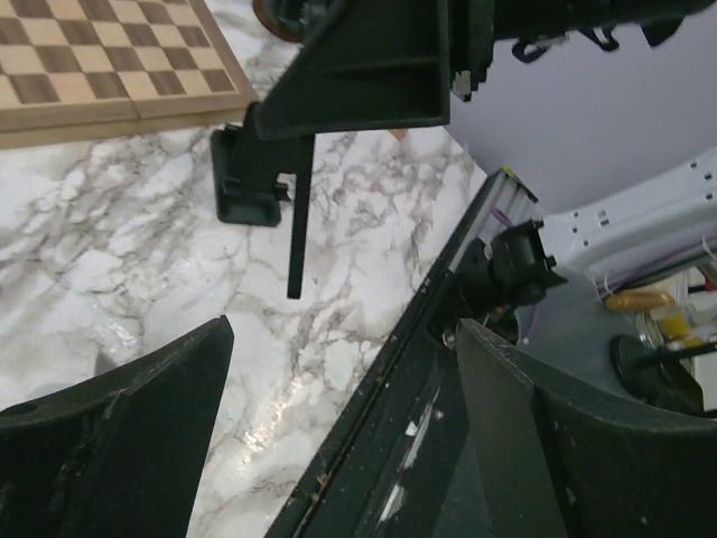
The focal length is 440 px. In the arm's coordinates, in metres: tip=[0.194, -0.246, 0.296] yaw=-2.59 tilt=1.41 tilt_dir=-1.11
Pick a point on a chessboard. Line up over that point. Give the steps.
Chessboard: pixel (93, 67)
Spot straight below the gripper: (179, 438)
Offset right in the image ≈ -0.150 m
Offset up in the image ≈ 0.318 m
Image right, in the arm's axes = (cos(yaw), sin(yaw)) = (cos(-2.59), sin(-2.59)) = (-0.852, -0.524)
Image up, in the arm's axes = (-sin(yaw), cos(yaw)) = (0.524, -0.852)
Move = offset right × image right + offset up × image up = -0.150 × (-0.852, -0.524) + 0.318 × (0.524, -0.852) = (0.294, -0.192) m
Target = tip + move = (0.194, -0.246) + (0.294, -0.192) = (0.488, -0.438) m
Distance to move = √(0.294² + (-0.192)²) = 0.351 m
Lined up already (within 0.02 m)? 0.351 ≥ 0.02, so no
